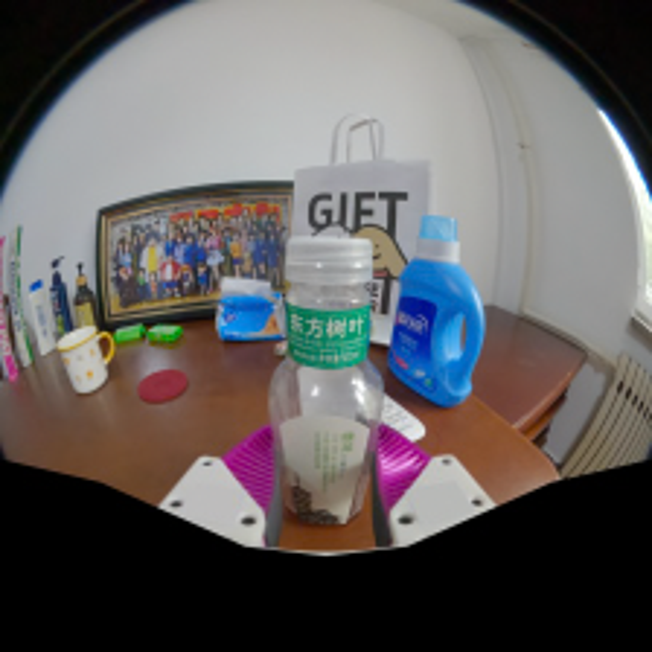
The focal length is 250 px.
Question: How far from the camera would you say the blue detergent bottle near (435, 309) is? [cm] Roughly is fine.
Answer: About 29 cm.

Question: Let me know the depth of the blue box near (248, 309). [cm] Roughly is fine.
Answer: That's 48 cm.

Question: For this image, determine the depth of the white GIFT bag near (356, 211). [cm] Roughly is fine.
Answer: Around 42 cm.

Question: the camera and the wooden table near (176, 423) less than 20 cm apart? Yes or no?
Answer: No.

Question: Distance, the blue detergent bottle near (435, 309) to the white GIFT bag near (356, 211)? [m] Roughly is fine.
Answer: Roughly 0.24 m.

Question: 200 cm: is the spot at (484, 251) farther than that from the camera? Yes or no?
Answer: No.

